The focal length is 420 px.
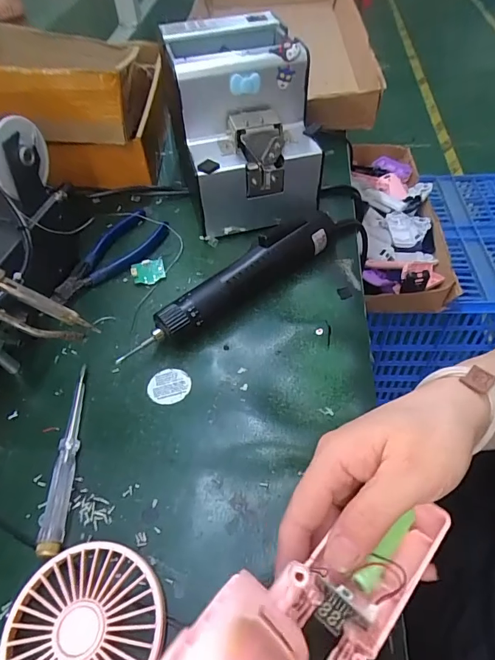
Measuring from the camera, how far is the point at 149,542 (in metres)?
0.27

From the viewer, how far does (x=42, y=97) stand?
388 mm

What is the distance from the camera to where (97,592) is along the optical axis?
242 millimetres

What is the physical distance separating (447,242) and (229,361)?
0.75 meters

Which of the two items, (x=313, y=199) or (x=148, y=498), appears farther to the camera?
(x=313, y=199)

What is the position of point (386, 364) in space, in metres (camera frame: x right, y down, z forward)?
(0.317, 0.078, 0.955)

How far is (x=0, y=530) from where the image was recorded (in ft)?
0.91

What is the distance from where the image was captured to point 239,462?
29.7 centimetres

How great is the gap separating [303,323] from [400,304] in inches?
18.26

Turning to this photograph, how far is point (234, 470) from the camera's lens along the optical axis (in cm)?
29.5

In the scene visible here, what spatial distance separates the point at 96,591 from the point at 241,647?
14.9 cm

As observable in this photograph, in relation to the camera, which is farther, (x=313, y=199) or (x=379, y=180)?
(x=379, y=180)

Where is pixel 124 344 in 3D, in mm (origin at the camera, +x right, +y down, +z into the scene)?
(-106, 13, 363)

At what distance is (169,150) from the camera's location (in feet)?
1.78

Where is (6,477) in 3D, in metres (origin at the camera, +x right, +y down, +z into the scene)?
(-0.172, 0.105, 0.299)

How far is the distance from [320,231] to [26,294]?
0.26 meters

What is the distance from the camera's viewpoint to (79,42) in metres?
0.51

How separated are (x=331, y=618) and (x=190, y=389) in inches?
7.37

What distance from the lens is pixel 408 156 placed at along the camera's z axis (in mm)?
1025

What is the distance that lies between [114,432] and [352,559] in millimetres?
189

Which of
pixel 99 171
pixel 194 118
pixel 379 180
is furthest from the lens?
pixel 379 180

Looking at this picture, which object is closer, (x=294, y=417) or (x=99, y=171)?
(x=294, y=417)

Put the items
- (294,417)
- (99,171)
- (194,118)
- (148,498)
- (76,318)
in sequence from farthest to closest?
(99,171) → (194,118) → (294,417) → (148,498) → (76,318)
